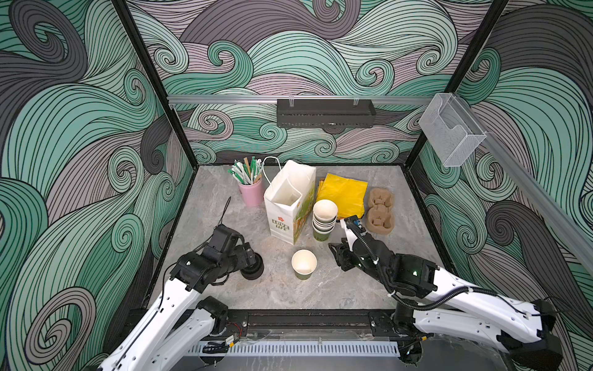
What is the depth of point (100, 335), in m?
0.659
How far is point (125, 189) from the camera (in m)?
0.763
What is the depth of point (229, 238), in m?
0.568
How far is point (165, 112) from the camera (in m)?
0.992
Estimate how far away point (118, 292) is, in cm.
73.0
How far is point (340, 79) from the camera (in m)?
0.919
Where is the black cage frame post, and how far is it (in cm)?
(125, 12), 72.7 cm
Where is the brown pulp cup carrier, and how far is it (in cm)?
(380, 220), 97.2 cm
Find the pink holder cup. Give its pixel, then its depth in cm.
(252, 195), 101.9 cm
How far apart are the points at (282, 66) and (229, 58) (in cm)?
20.5
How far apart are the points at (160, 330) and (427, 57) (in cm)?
115.8
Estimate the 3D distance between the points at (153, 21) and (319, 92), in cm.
64.2
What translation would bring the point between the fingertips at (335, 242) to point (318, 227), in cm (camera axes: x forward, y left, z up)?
12.1, 4.1, 2.2
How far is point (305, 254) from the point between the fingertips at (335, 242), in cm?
13.9
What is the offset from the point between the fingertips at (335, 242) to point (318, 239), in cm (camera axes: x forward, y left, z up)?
20.5, 3.0, -4.3
